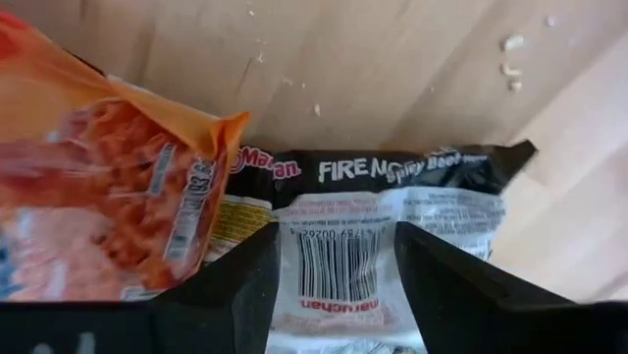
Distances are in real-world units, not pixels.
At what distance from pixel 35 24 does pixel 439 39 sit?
0.402ft

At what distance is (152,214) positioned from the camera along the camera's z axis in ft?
0.330

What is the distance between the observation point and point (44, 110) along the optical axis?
0.302 ft

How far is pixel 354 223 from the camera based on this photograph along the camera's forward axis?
0.104m

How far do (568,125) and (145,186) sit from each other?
15.9 centimetres

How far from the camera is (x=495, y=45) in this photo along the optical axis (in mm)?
108

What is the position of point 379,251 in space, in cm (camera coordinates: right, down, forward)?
(2.3, 2.4, 10.6)

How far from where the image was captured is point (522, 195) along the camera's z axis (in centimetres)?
14.4

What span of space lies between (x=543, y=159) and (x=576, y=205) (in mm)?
37

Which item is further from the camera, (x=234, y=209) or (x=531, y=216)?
(x=531, y=216)

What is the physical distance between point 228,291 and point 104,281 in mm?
68

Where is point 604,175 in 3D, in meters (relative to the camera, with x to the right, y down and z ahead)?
(0.132, -0.001, 0.142)

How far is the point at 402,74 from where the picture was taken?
0.110m

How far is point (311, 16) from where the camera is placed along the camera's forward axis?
9.8cm

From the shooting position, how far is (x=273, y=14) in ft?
0.317

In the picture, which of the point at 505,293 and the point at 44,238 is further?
the point at 44,238

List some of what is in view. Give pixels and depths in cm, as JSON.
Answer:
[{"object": "black-and-silver Fire packet", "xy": [392, 211], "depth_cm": 10.4}]

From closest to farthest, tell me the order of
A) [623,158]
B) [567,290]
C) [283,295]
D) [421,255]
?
1. [421,255]
2. [283,295]
3. [623,158]
4. [567,290]
